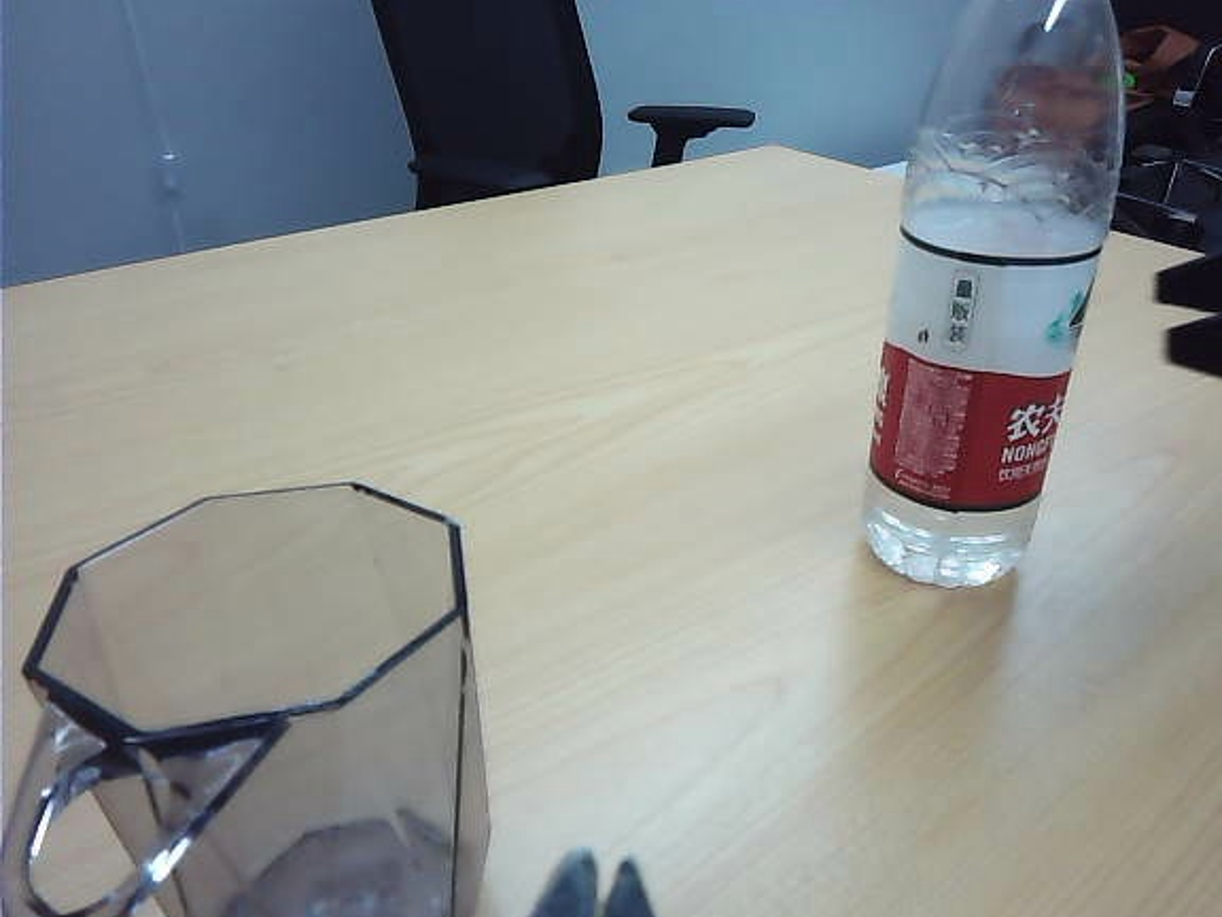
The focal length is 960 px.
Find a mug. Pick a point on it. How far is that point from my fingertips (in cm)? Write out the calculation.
Where the fingertips would meet: pixel (602, 896), depth ≈ 9.5 cm
Mug: pixel (255, 744), depth ≈ 15.8 cm
Ahead = object depth − fingertip depth = 15.8 − 9.5 = 6.3 cm
Right of the fingertips ≈ -6.3 cm
Down from the fingertips ≈ 0.0 cm
Total distance = √(ahead² + right² + down²) = √(6.3² + (-6.3)² + 0.0²) = 8.9 cm
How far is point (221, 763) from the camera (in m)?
0.156
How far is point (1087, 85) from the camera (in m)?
0.277
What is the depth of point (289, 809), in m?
0.169
